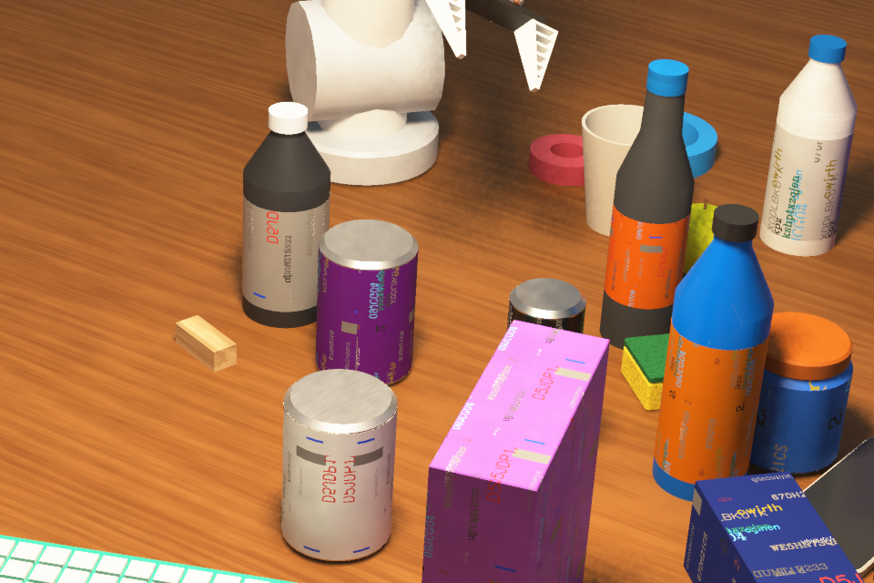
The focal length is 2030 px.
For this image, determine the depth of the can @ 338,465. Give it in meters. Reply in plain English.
Its depth is about 1.3 m.
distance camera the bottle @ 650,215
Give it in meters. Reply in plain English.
1.5 m or so.
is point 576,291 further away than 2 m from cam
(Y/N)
N
